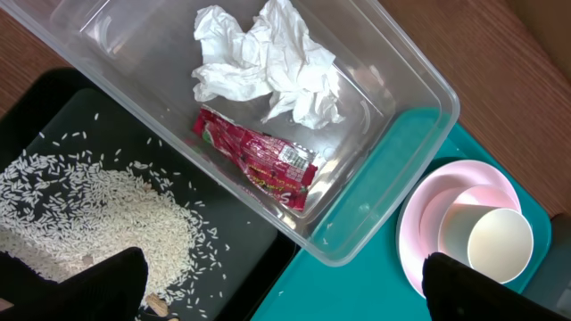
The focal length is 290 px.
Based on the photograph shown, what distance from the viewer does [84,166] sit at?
27.8 centimetres

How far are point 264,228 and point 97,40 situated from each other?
25.0 centimetres

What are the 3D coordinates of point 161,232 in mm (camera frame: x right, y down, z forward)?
(-129, 73, 298)

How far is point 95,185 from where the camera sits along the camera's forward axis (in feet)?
0.923

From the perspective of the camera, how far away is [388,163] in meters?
0.320

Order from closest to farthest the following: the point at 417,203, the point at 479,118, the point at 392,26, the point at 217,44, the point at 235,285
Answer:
the point at 392,26 → the point at 217,44 → the point at 235,285 → the point at 417,203 → the point at 479,118

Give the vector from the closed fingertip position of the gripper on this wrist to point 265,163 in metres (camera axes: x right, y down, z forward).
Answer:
(-0.021, -0.032, 0.206)

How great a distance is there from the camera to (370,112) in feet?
1.112

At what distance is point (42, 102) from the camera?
25.7cm

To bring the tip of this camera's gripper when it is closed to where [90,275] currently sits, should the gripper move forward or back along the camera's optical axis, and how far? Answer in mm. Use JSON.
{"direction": "back", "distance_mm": 24}

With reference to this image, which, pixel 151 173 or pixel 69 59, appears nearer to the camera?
pixel 69 59

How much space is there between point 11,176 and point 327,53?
316 millimetres

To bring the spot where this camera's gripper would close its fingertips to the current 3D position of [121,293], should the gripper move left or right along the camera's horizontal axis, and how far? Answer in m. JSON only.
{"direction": "left", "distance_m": 0.046}

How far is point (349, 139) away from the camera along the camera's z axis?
336 mm

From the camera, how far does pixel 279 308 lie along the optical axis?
333mm

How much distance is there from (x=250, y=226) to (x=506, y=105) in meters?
0.380

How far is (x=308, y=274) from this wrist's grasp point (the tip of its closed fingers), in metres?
0.263

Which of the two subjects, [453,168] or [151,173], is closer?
[151,173]

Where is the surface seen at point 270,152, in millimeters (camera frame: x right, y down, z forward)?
(-17, -9, 303)

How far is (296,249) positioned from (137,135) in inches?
8.03

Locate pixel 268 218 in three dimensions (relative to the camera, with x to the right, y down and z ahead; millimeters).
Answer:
(-14, 43, 222)

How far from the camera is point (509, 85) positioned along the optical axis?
0.393 meters

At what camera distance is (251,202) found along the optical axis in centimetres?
22.2

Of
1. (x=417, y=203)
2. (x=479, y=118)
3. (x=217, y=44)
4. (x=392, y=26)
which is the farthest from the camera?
(x=479, y=118)

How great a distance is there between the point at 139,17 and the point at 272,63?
142 mm

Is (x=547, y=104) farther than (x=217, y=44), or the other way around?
(x=547, y=104)

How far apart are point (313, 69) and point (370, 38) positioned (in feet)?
0.204
